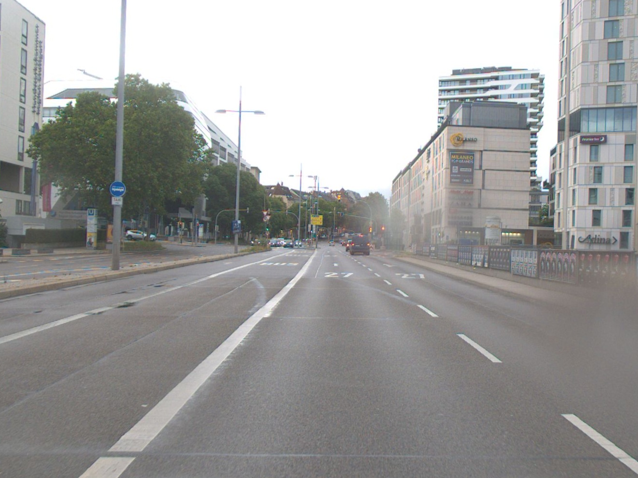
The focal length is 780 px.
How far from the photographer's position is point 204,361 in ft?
32.8

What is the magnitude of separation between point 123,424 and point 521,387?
13.8 feet

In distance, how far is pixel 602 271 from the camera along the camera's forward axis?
19145 mm

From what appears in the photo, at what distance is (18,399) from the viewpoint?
7.75 metres

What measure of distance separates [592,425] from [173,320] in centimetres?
975

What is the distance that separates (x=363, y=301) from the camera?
66.4ft

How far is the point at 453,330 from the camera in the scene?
44.8ft

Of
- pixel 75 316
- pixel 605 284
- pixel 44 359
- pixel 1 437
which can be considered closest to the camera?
pixel 1 437

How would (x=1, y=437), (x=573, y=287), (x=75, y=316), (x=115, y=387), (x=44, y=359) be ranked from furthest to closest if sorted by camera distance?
(x=573, y=287)
(x=75, y=316)
(x=44, y=359)
(x=115, y=387)
(x=1, y=437)

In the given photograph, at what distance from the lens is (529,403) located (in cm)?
744

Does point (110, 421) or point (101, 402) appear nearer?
point (110, 421)

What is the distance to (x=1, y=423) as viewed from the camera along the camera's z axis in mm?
6752

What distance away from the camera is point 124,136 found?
74277 millimetres

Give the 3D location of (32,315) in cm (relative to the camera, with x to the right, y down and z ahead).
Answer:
(-569, 144, 1586)

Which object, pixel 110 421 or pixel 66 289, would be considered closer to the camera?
pixel 110 421

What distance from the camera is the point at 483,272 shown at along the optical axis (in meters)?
34.6

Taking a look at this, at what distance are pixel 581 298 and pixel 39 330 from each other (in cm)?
1349

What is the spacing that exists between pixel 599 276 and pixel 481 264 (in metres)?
15.2

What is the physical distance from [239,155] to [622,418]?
6564 centimetres

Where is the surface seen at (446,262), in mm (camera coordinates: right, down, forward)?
(7550, 1333, 45591)

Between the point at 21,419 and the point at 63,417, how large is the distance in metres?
0.33

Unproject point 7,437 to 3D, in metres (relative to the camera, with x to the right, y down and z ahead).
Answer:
(-2.43, 1.48, 6.25)

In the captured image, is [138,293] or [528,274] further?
[528,274]
